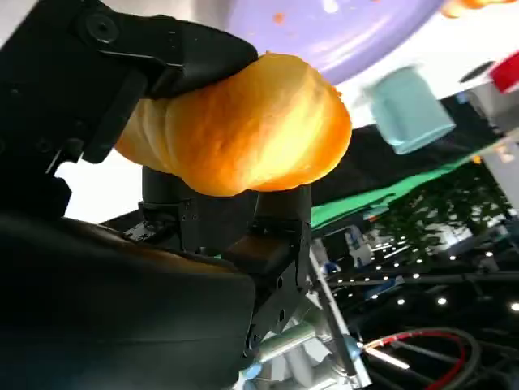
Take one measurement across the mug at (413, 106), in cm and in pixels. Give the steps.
True span ≈ 8.1 cm
Endpoints: (377, 128), (433, 94)
Apparent span = √((433 − 377)² + (128 − 94)²) = 66 px
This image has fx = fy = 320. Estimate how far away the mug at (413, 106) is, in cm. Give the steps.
Distance from the camera = focal length × true span / apparent span = 320 × 8.1 / 66 = 39.3 cm
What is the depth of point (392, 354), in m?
4.46
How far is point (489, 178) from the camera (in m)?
3.13
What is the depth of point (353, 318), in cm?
493.4
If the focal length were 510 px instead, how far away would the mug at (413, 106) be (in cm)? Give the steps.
Distance from the camera = focal length × true span / apparent span = 510 × 8.1 / 66 = 62.6 cm
